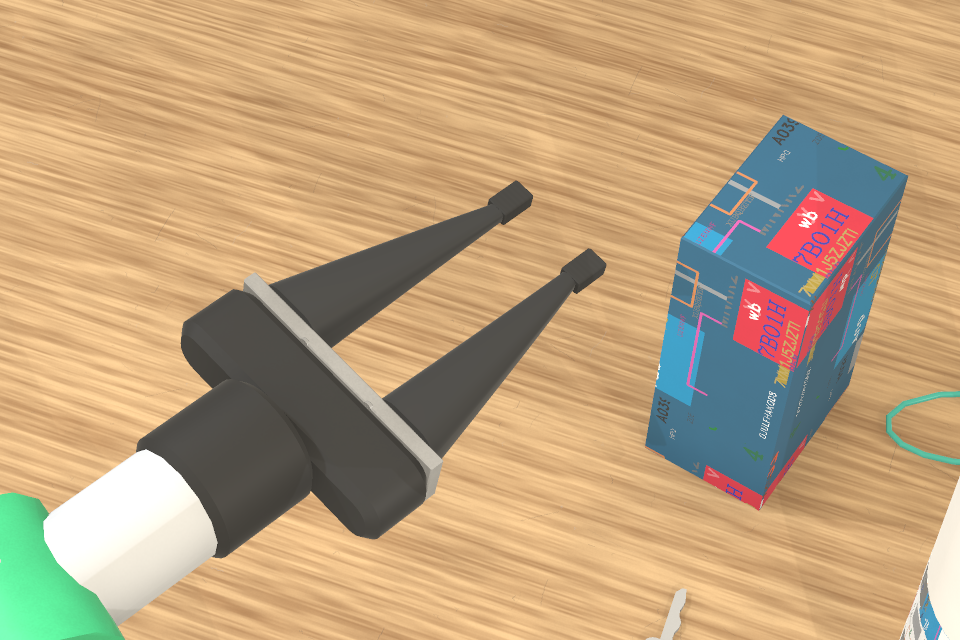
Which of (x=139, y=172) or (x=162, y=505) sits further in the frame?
(x=139, y=172)

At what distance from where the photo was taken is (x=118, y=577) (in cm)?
74.2

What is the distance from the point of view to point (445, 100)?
1.216 m

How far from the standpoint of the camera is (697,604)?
102.3 cm

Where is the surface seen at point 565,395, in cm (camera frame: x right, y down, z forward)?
(4.2, 3.7, 109.4)

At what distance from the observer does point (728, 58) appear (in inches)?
49.05

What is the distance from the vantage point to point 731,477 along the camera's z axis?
41.36 inches

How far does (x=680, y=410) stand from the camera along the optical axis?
103.9 cm

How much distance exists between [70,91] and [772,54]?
387 mm

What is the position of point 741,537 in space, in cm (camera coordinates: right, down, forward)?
(12.2, 10.2, 104.7)

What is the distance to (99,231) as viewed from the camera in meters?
1.147

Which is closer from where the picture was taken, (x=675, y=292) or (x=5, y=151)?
(x=675, y=292)

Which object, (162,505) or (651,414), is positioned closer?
(162,505)

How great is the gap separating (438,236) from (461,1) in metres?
0.444

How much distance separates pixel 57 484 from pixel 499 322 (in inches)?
12.22

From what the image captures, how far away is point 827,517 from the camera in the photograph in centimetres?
105.6

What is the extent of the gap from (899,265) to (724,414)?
0.185 metres
